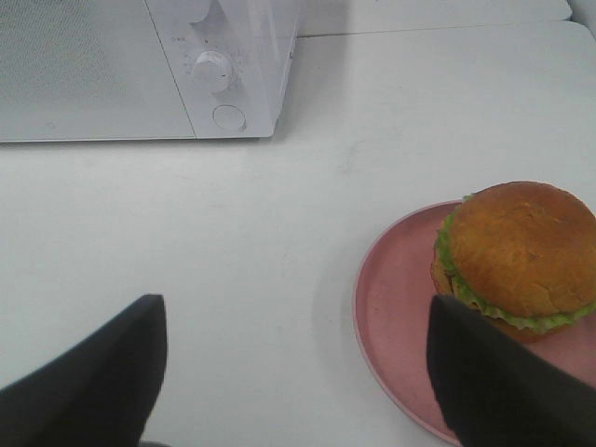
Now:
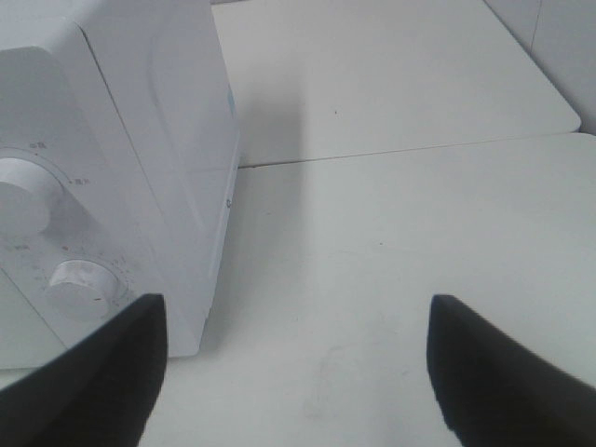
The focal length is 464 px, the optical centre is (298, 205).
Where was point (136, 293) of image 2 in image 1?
[242, 82]
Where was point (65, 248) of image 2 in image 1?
[206, 41]
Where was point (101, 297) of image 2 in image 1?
[226, 74]
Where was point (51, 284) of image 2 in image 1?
[198, 62]
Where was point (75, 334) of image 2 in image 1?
[199, 112]
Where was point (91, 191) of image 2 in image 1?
out of view
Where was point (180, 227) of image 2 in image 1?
[267, 46]
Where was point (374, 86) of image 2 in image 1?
out of view
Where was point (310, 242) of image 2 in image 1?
[349, 85]
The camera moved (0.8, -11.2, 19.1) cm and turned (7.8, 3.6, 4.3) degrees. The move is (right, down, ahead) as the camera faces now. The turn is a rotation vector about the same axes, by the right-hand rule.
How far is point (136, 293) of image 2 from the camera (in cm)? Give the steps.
In image 1: (242, 82)
Lens distortion: small
Corrected for the turn = (242, 82) rotated by (-7.8, -3.6, -4.3) degrees = (207, 152)
Disparity in y = 152 − 293 = -141 px
Pixels from centre = 152 − 205 = -53 px
Depth = (focal length × move down − pixels from centre × move ahead) / disparity = (464 × (-11.2) − (-53) × 19.1) / (-141) = (-5196.8 − (-1012.3)) / (-141) = -4184.5 / (-141) = 29.7 cm
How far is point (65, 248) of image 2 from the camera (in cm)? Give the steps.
In image 1: (206, 41)
Lens distortion: small
Corrected for the turn = (206, 41) rotated by (-7.8, -3.6, -4.3) degrees = (170, 115)
Disparity in y = 115 − 248 = -133 px
Pixels from centre = 115 − 205 = -90 px
Depth = (focal length × move down − pixels from centre × move ahead) / disparity = (464 × (-11.2) − (-90) × 19.1) / (-133) = (-5196.8 − (-1719)) / (-133) = -3477.8 / (-133) = 26.1 cm
